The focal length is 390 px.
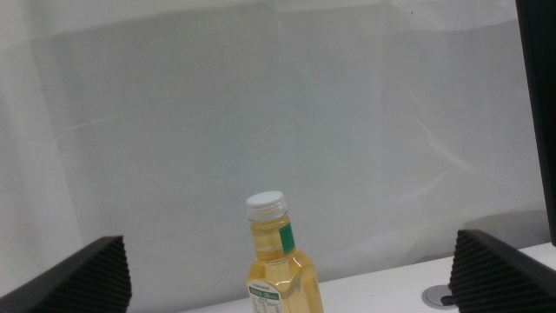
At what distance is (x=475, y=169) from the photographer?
624mm

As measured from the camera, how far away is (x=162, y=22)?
53.0 cm

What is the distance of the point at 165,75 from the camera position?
54.4cm

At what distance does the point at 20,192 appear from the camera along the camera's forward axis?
55.3 centimetres

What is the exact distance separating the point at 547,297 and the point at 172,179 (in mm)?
533

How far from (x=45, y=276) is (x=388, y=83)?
552 mm

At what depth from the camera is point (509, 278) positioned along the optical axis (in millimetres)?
94

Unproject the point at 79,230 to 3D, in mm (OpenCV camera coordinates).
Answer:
(-288, 109, 572)

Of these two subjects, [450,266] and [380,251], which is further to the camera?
[380,251]

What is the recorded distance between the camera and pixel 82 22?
520 mm

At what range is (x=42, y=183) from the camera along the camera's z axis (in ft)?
1.818

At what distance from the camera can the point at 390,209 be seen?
62.2cm

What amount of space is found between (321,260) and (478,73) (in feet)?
1.220

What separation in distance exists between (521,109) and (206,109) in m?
0.483

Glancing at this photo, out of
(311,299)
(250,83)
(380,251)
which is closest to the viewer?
(311,299)

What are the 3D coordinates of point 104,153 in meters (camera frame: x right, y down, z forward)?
(-0.244, -0.003, 0.556)

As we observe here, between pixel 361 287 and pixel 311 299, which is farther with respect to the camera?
pixel 361 287

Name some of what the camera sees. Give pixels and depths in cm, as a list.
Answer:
- juice bottle (280, 262): 36.4 cm
